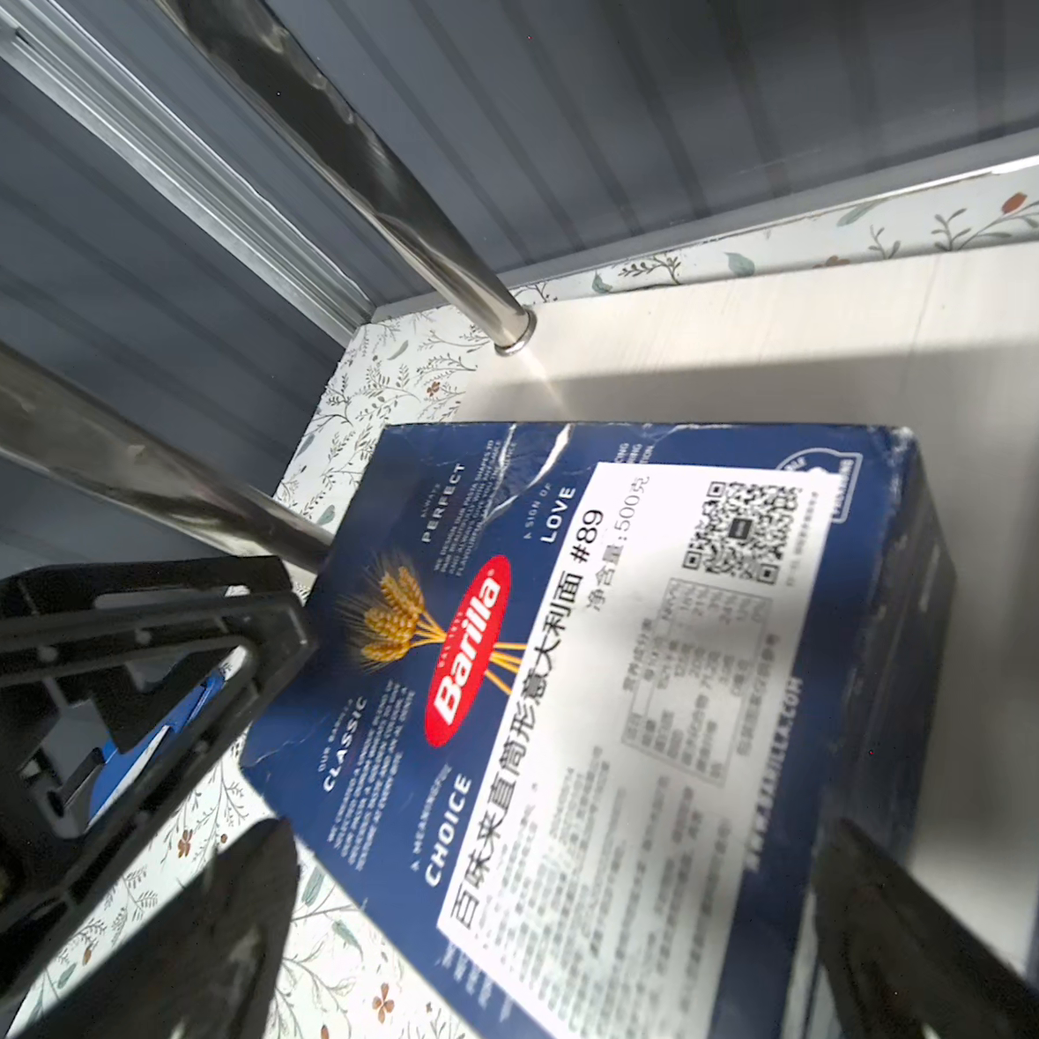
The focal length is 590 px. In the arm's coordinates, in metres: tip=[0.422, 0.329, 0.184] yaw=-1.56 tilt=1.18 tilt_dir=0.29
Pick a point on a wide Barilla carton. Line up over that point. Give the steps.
Wide Barilla carton: pixel (608, 685)
Where the gripper would land: (634, 873)
Gap right in the image: about -0.002 m
Gap up in the image: about 0.035 m
Image right, in the arm's axes = (cos(yaw), sin(yaw)) = (cos(-1.56), sin(-1.56)) = (0.011, -1.000)
Image up, in the arm's axes = (-sin(yaw), cos(yaw)) = (1.000, 0.011)
Move = gap right * image right + gap up * image up = -0.002 * (0.011, -1.000) + 0.035 * (1.000, 0.011) = (0.035, 0.002) m
Goal = tip + move = (0.422, 0.329) + (0.035, 0.002) = (0.457, 0.331) m
Length of the move = sqrt(0.035^2 + 0.002^2) = 0.035 m
Lined up already (within 0.02 m)? 0.035 >= 0.02, so no
